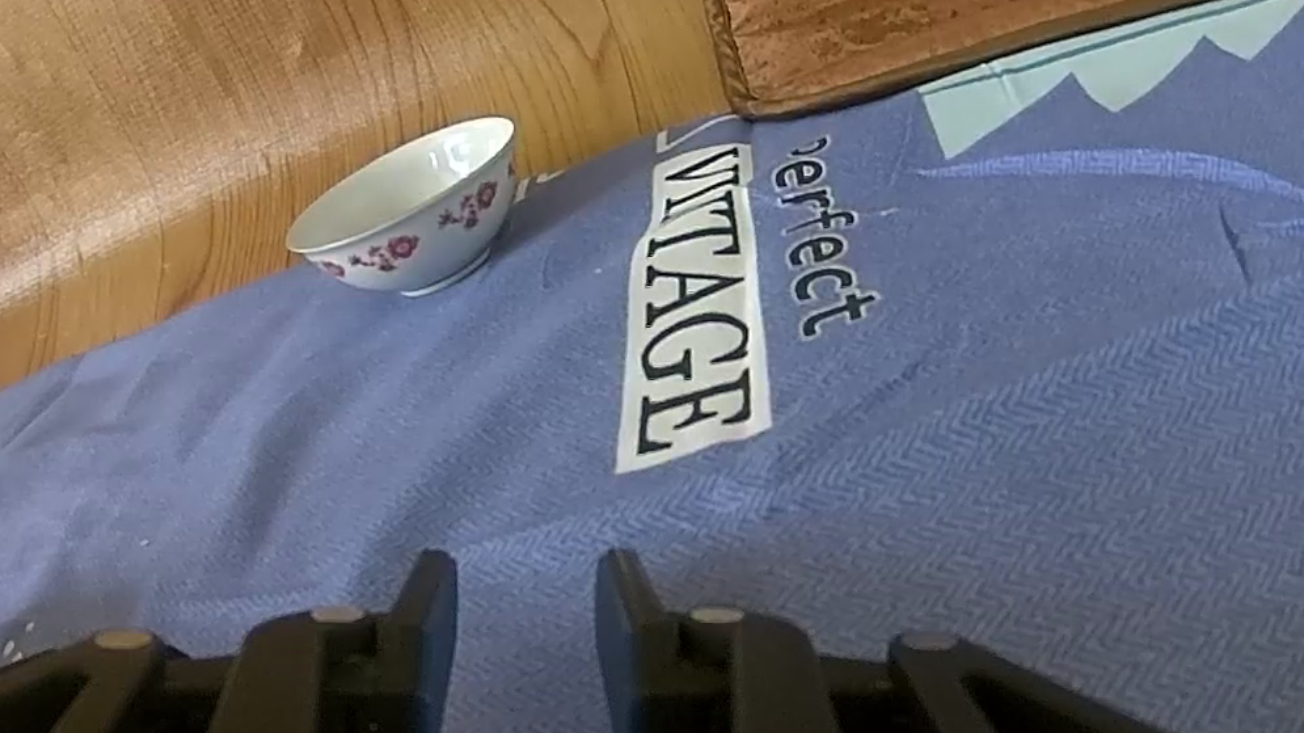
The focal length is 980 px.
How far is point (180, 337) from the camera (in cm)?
43.0
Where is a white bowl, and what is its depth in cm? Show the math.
Position in the image: (417, 219)
Opposite edges: (316, 265), (513, 175)
Span in the image = √((513 − 316)² + (265 − 175)²) = 217 px
Real span ≈ 7.3 cm
Distance from the camera = focal length × real span ÷ span in the image = 980 × 7.3 ÷ 217 = 33.0 cm
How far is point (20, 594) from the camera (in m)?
0.280
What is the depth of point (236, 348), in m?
0.380
